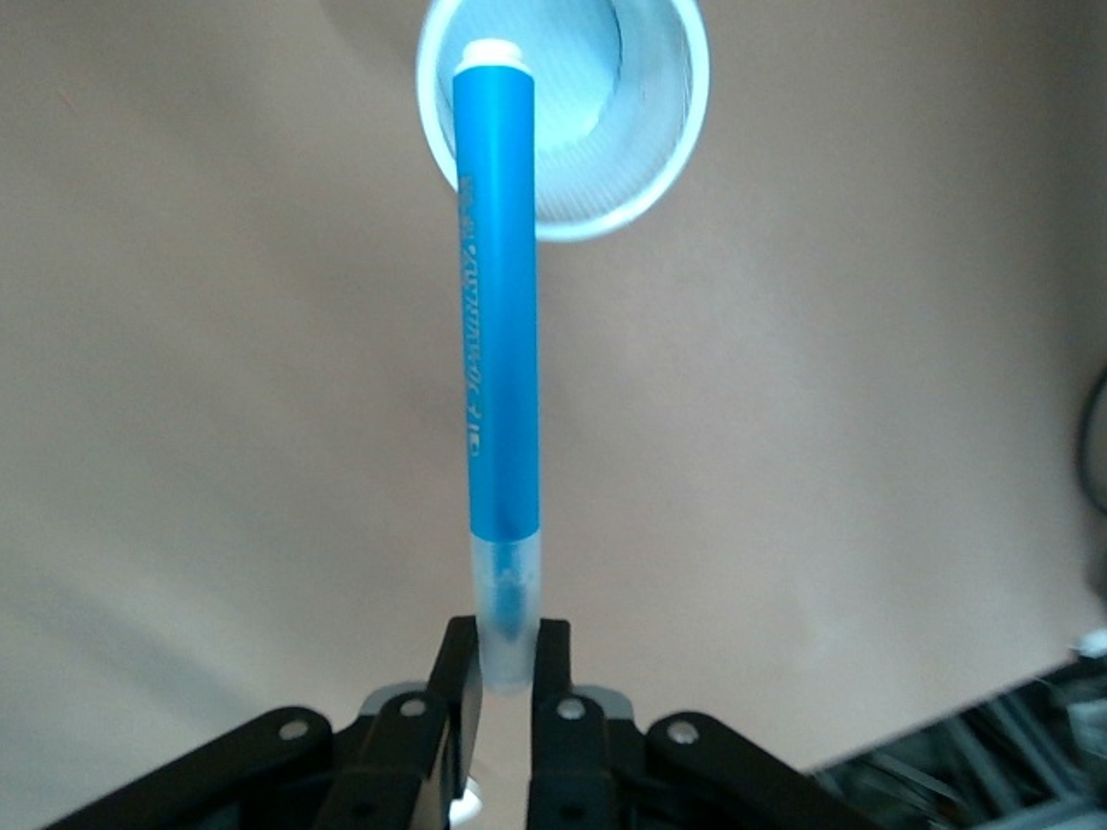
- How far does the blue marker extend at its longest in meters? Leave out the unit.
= 0.130
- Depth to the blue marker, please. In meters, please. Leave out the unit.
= 0.115
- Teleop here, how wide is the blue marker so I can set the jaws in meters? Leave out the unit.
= 0.014
